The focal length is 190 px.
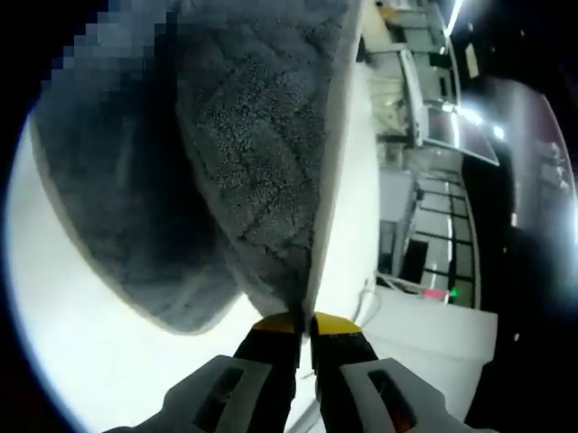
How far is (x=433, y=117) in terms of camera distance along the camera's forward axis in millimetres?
456

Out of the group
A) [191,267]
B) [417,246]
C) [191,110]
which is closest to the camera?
[191,110]

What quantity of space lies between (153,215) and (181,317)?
0.085 m

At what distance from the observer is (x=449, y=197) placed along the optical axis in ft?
12.878

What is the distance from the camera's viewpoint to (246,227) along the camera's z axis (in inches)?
3.78

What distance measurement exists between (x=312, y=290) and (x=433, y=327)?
2680 millimetres

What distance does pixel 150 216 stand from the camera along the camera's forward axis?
9.4cm

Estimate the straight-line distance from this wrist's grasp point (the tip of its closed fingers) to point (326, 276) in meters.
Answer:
0.239

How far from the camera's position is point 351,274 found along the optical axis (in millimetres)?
494

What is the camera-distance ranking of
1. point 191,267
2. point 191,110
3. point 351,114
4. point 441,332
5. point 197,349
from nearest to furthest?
1. point 191,110
2. point 191,267
3. point 197,349
4. point 351,114
5. point 441,332

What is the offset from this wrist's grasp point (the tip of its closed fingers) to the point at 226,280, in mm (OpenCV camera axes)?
(-76, -6, 26)

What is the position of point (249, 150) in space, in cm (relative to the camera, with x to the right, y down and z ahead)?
(-2.3, -3.4, 8.1)

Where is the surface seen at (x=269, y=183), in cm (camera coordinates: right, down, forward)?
(-1.4, -1.9, 8.5)

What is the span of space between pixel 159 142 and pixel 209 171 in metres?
0.047

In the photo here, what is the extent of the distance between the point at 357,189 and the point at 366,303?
62.5 cm

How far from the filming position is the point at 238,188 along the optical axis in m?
0.090

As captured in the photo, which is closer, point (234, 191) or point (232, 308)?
point (234, 191)

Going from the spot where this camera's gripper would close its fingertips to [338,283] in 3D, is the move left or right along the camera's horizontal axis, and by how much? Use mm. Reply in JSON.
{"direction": "right", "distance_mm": 76}

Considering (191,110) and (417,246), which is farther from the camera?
(417,246)

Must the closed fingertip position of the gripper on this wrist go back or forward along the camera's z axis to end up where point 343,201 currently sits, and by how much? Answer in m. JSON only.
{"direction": "forward", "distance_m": 0.229}

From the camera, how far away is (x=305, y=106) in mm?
72

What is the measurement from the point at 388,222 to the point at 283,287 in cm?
212.9

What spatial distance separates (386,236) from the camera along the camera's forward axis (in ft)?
6.913

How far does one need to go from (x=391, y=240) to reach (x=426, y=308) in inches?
43.52

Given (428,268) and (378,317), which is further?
(428,268)

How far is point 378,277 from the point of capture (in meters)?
2.529

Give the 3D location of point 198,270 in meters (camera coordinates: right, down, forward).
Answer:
(-0.079, 0.036, 0.131)
